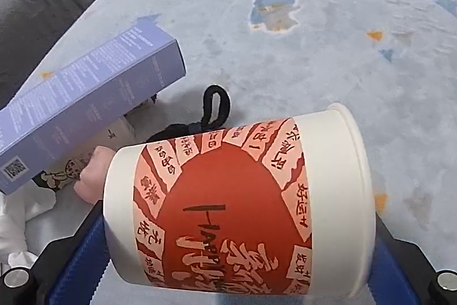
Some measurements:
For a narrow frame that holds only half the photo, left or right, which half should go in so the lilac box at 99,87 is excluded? right
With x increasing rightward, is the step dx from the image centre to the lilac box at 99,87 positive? no
